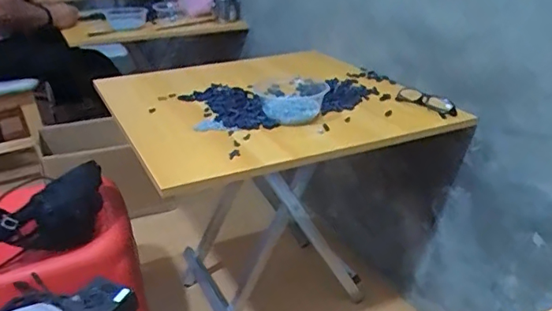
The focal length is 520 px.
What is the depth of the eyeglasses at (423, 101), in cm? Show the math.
Opposite edges: (398, 91), (457, 113)
Physical size ~ 12.1 cm
Size in pixels = sqrt((457 - 398)**2 + (113 - 91)**2) = 63 px
Distance = focal length * physical size / size in pixels = 520 * 12.1 / 63 = 99.9 cm
